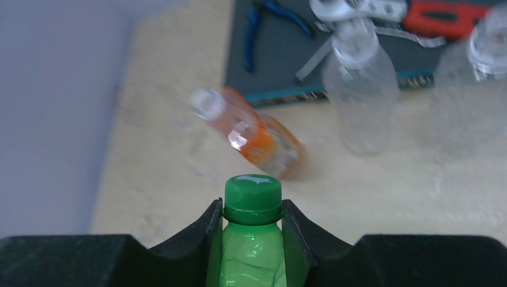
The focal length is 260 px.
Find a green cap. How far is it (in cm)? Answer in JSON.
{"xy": [252, 208], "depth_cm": 12.5}
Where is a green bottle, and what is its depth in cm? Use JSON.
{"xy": [252, 268], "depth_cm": 11.9}
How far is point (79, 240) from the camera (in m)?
0.033
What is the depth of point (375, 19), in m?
0.338
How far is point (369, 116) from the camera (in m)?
0.245
